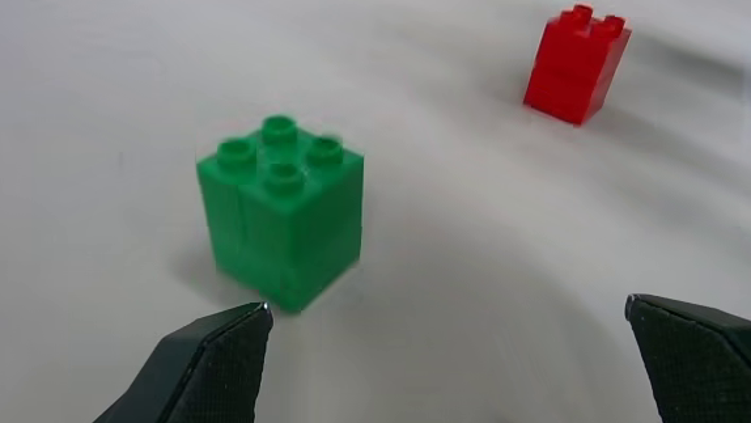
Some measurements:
**Question:** Can you tell whether the green cube is broader than 7cm? (Y/N)
**Answer:** N

